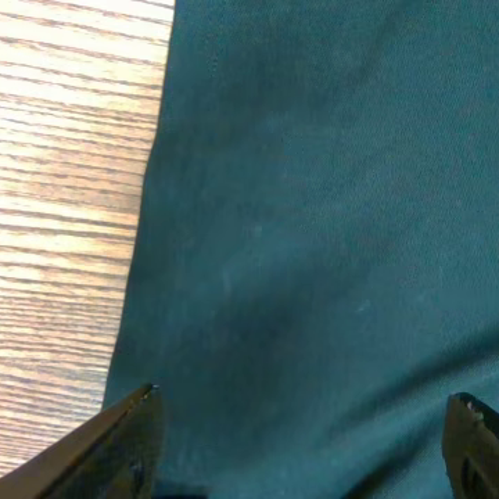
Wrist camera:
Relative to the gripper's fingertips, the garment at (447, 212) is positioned 5.9 centimeters to the right, 0.3 centimeters up and 10.8 centimeters forward.
